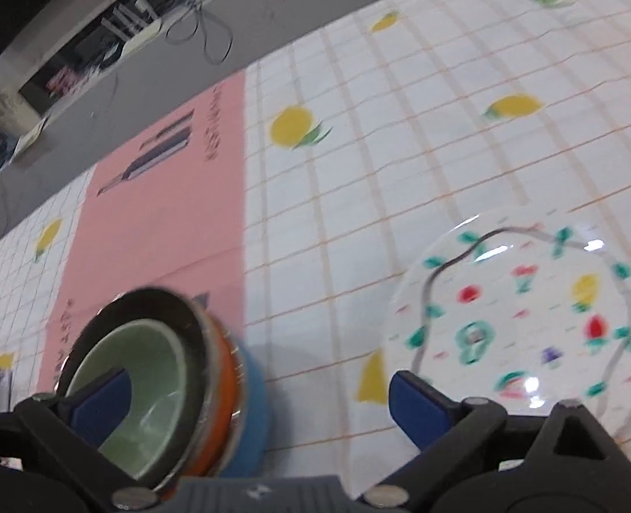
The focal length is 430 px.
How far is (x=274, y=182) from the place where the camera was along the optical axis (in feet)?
1.248

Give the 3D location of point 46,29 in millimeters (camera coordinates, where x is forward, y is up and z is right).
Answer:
(1364, 990, -1101)

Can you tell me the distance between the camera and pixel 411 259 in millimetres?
276

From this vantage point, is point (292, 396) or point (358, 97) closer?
point (292, 396)

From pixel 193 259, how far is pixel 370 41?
309 millimetres

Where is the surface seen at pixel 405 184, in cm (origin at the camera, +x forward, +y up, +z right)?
(31.1, 5.3, 6.7)

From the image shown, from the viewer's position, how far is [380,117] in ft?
1.192

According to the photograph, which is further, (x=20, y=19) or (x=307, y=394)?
(x=20, y=19)

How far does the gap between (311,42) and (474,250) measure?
15.32 inches

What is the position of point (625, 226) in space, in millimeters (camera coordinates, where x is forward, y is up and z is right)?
(214, 20, 194)

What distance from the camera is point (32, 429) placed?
66 mm

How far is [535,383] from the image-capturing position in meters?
0.179

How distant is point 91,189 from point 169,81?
1.045 m

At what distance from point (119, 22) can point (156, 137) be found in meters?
1.254

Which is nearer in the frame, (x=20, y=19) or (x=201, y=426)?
(x=201, y=426)

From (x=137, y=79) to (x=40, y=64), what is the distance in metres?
0.589

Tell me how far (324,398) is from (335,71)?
340mm

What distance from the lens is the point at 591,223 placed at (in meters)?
0.227

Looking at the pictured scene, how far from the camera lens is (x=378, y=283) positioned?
27.8cm

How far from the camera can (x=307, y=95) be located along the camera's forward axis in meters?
0.435

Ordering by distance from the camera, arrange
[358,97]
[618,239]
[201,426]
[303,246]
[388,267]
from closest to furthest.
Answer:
[201,426] → [618,239] → [388,267] → [303,246] → [358,97]

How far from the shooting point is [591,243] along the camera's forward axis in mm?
195

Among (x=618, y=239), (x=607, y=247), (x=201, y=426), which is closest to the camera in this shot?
(x=201, y=426)
